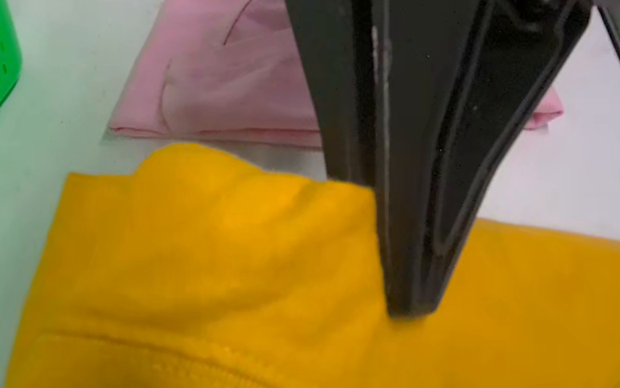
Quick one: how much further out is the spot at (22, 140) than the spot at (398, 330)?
188 millimeters

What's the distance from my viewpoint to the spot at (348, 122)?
104 millimeters

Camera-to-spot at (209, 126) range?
277 millimeters

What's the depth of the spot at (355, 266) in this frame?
102 millimeters

